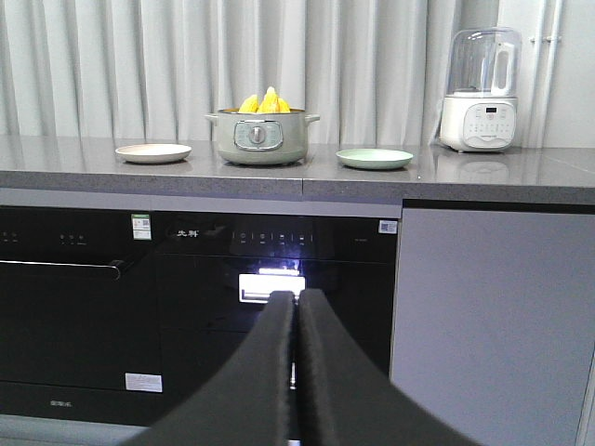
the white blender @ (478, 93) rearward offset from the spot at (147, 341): 20.9 centimetres
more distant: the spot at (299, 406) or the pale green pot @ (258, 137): The pale green pot @ (258, 137)
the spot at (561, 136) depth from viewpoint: 154.4 centimetres
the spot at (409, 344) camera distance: 111.6 centimetres
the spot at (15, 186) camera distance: 111.5 centimetres
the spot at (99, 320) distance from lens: 119.7 centimetres
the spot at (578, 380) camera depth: 110.5 centimetres
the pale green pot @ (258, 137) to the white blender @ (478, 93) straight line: 70.9 centimetres
